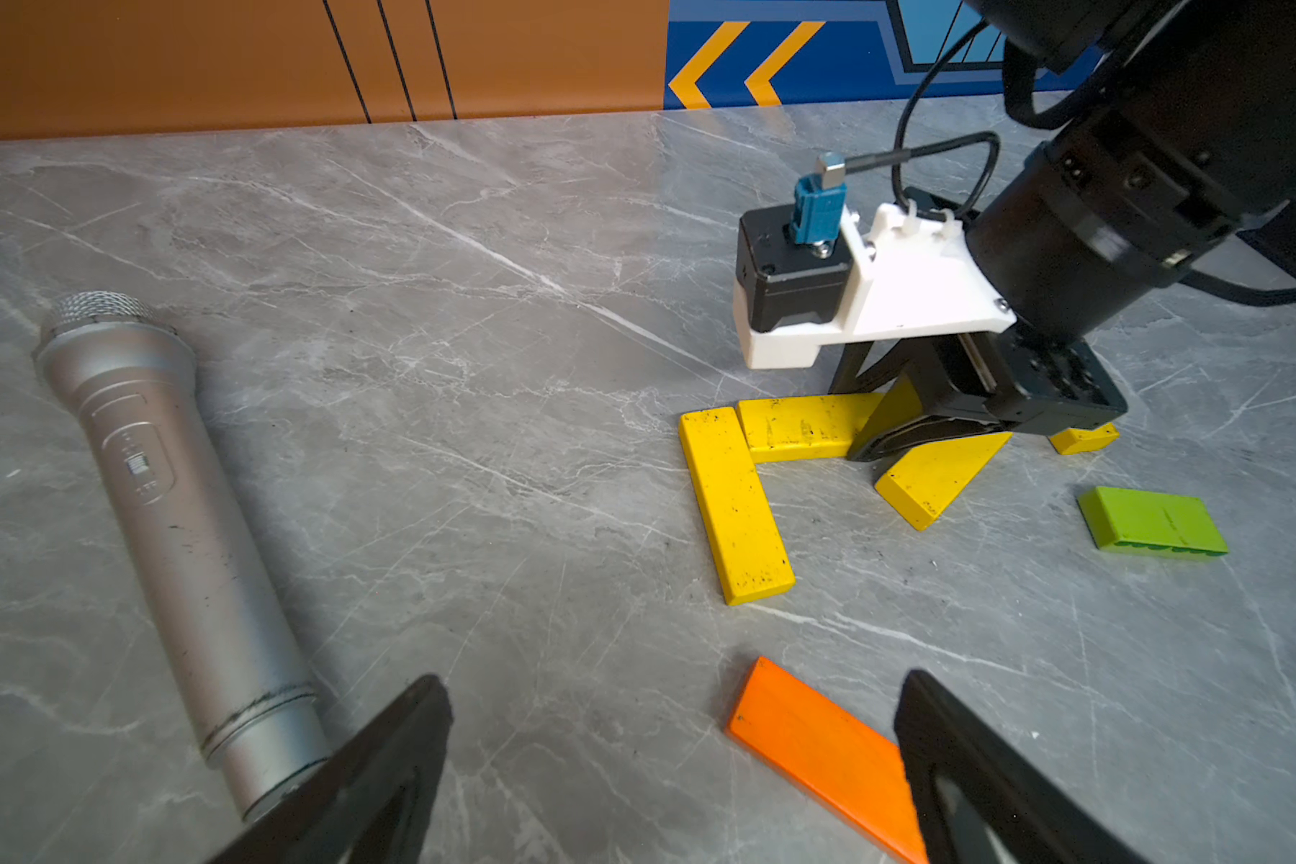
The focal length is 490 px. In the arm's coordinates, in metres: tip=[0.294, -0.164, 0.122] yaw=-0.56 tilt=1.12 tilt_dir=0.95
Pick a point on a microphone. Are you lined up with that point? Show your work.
Microphone: pixel (171, 523)
Going straight down, the gripper lands at: (642, 751)
Error right in the picture: about -0.178 m
Error up in the picture: about 0.064 m
Picture right, in the arm's axes = (cos(yaw), sin(yaw)) = (cos(-0.56), sin(-0.56)) = (0.847, -0.531)
Picture up, in the arm's axes = (-sin(yaw), cos(yaw)) = (0.531, 0.847)
Move = error right * picture right + error up * picture up = -0.178 * (0.847, -0.531) + 0.064 * (0.531, 0.847) = (-0.117, 0.149) m
New position = tip + move = (0.294, -0.164) + (-0.117, 0.149) = (0.177, -0.015) m
Distance to move = sqrt((-0.117)^2 + 0.149^2) = 0.189 m
Lined up (within 0.02 m)? 0.189 >= 0.02, so no
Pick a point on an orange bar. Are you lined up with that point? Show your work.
Orange bar: pixel (814, 748)
Going straight down, the gripper lands at: (642, 751)
Error right in the picture: about 0.062 m
Error up in the picture: about 0.000 m
Picture right, in the arm's axes = (cos(yaw), sin(yaw)) = (cos(-0.56), sin(-0.56)) = (0.847, -0.531)
Picture up, in the arm's axes = (-sin(yaw), cos(yaw)) = (0.531, 0.847)
Move = error right * picture right + error up * picture up = 0.062 * (0.847, -0.531) + 0.000 * (0.531, 0.847) = (0.053, -0.033) m
New position = tip + move = (0.294, -0.164) + (0.053, -0.033) = (0.347, -0.197) m
Distance to move = sqrt(0.053^2 + (-0.033)^2) = 0.062 m
Lined up (within 0.02 m)? 0.062 >= 0.02, so no
